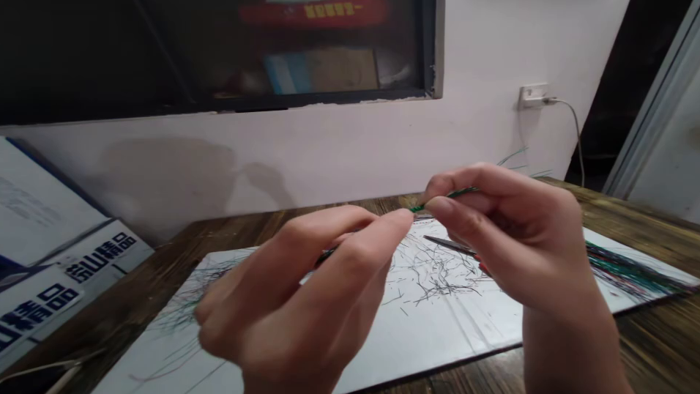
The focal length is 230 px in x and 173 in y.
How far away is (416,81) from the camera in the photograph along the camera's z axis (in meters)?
0.628

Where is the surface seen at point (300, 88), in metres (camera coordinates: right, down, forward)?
(-0.126, -0.378, 0.643)

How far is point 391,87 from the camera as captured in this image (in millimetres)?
633

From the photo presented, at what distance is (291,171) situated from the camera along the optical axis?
2.356ft

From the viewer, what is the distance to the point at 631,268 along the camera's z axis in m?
0.292

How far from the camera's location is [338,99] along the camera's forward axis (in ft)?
2.090

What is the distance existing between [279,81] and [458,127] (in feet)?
1.708

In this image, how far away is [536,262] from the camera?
80 mm

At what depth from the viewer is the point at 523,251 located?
0.275 ft

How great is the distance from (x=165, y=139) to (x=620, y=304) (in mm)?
1024

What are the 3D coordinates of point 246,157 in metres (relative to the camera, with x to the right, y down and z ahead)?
(-0.270, -0.142, 0.694)

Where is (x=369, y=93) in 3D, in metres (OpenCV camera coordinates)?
(0.056, -0.383, 0.639)

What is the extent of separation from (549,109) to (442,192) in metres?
0.837

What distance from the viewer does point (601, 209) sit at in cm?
48.2

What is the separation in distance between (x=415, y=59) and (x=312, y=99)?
0.318 metres

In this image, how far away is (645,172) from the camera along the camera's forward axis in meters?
1.031
